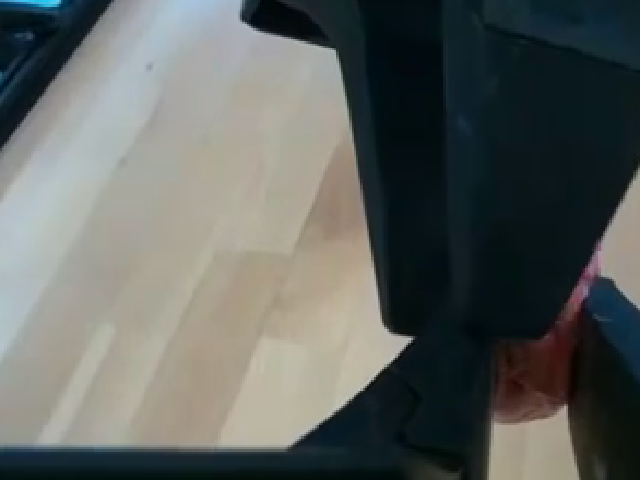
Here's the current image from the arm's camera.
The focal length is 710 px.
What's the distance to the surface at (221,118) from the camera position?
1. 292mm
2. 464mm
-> 2
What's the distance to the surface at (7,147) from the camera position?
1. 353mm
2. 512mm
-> 2
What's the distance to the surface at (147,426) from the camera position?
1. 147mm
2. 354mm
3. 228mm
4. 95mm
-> 2
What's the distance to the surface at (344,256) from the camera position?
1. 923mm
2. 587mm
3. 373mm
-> 3
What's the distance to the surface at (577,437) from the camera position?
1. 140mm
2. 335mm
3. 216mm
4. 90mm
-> 4
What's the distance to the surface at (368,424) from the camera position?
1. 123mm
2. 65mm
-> 2
